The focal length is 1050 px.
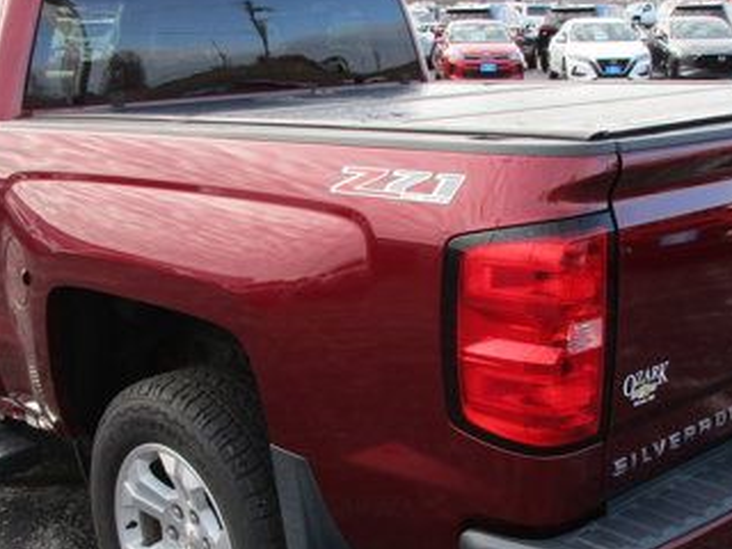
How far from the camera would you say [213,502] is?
2.47 meters

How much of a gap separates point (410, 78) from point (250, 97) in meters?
0.93

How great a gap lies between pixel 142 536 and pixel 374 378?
1.14m

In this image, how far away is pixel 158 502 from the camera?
271 cm

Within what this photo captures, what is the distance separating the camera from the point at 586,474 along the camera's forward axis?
6.35 feet

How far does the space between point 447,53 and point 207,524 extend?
1846cm

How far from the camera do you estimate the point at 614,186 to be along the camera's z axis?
186cm

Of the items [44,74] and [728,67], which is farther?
[728,67]

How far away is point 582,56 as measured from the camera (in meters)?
19.5

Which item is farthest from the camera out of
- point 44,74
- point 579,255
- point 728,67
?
point 728,67

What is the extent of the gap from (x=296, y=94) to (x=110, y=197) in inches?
49.7

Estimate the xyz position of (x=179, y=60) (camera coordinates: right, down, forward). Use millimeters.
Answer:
(-614, -703, 3473)

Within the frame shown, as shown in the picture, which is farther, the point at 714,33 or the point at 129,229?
the point at 714,33

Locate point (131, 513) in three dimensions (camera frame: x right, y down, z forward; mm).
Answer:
(-633, 645, 2820)

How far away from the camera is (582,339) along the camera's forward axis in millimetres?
1859

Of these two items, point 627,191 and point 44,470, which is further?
point 44,470

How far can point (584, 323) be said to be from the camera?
1.85 m

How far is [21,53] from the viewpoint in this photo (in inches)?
122

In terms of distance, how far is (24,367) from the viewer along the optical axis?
121 inches

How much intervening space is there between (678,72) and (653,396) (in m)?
19.8

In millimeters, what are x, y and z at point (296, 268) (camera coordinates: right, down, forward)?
(-141, -11, 2125)

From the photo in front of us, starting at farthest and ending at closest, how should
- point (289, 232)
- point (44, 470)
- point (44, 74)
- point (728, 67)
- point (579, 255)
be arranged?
point (728, 67)
point (44, 470)
point (44, 74)
point (289, 232)
point (579, 255)

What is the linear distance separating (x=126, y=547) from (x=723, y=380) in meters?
1.61
